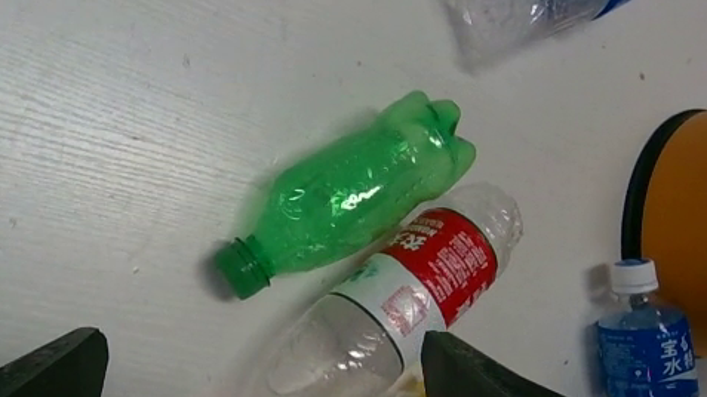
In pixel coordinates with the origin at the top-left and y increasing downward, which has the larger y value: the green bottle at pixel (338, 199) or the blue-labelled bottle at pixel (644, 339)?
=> The blue-labelled bottle.
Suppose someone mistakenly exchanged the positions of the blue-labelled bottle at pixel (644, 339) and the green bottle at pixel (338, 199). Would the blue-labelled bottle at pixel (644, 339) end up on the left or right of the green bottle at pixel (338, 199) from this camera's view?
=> Left.
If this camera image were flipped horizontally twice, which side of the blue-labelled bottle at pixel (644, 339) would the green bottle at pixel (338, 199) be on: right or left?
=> Left.
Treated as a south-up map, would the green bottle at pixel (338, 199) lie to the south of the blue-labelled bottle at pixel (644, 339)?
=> Yes.
